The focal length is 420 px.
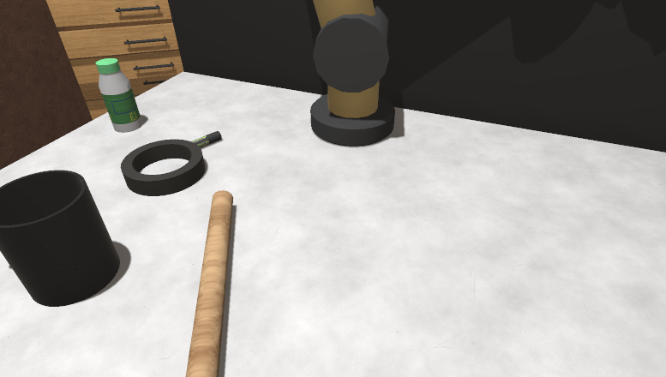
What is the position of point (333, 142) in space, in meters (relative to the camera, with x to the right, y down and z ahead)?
(0.000, -0.070, 0.632)

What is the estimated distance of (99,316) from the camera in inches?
15.36

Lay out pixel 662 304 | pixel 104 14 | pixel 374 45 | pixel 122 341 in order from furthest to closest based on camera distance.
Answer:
1. pixel 104 14
2. pixel 374 45
3. pixel 662 304
4. pixel 122 341

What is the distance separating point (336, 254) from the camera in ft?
1.480

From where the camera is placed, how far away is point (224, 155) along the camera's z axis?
613 mm

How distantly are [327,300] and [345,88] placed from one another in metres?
0.309

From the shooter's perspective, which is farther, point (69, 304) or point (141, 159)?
point (141, 159)

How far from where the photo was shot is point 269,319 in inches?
15.19

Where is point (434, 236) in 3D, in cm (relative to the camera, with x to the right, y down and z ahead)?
(11.5, 5.4, 47.2)

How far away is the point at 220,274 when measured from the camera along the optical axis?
40.0 cm

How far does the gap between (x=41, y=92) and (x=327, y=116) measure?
75.0 cm

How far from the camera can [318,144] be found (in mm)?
636

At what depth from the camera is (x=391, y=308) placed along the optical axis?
394 millimetres

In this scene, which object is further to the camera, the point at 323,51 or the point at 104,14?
the point at 104,14

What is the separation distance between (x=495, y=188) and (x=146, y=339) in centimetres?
43.5

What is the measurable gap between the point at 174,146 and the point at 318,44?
0.249 meters

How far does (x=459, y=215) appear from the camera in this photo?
500mm
